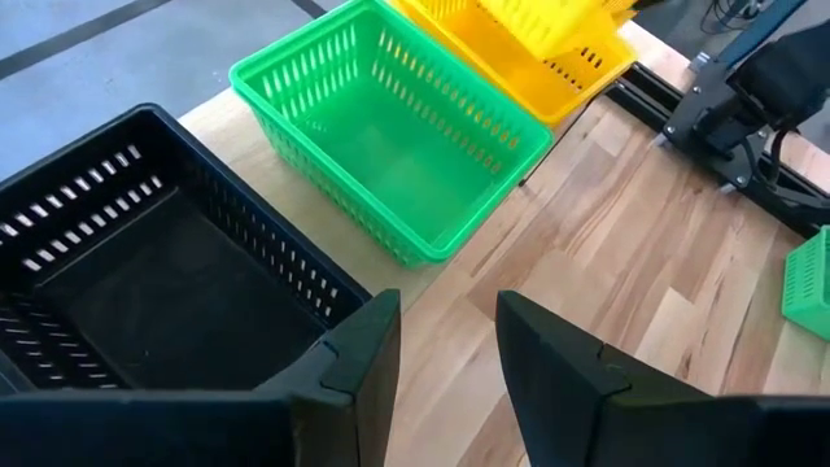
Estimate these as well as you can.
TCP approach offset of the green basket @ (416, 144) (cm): 20.3
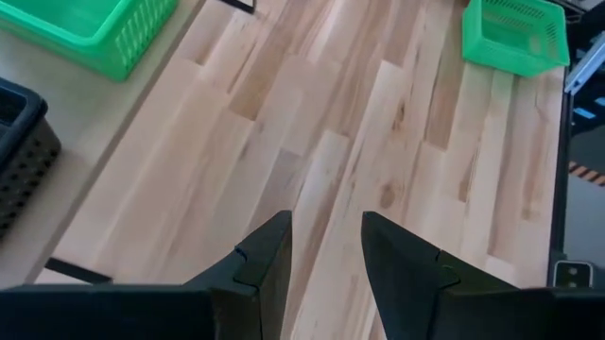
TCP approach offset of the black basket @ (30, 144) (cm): 5.9
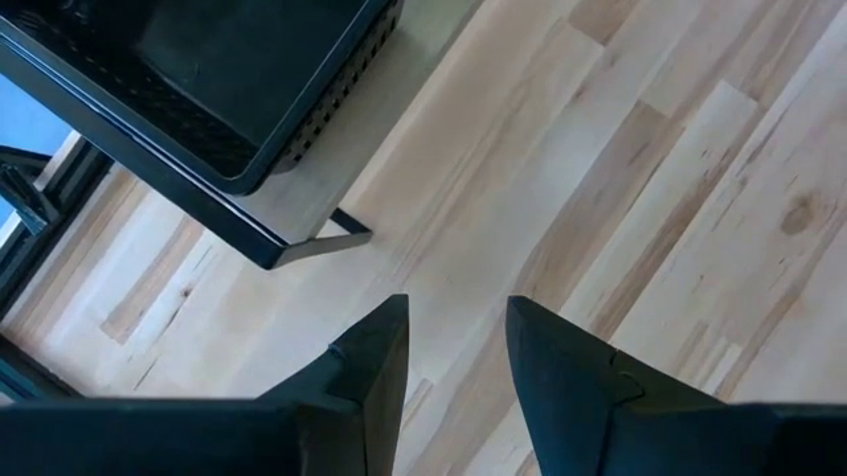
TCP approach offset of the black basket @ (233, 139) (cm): 8.0
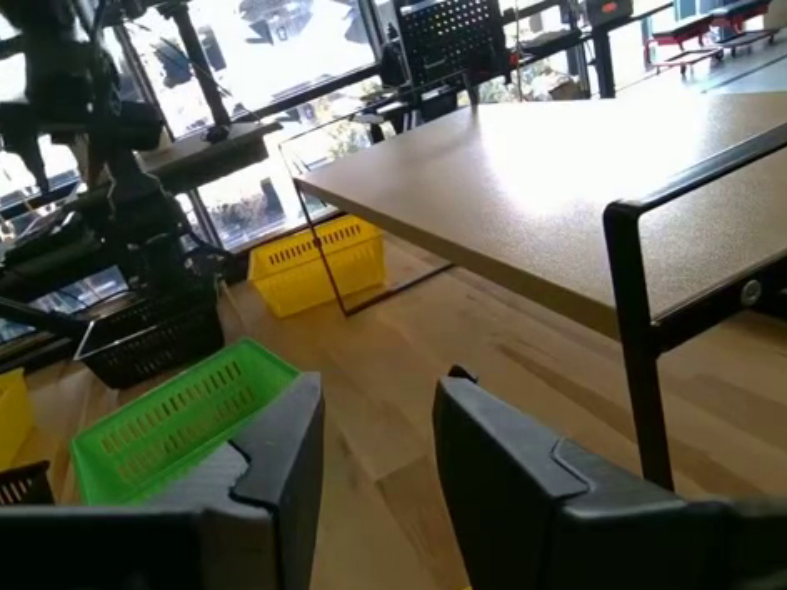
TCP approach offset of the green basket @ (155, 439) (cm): 25.3
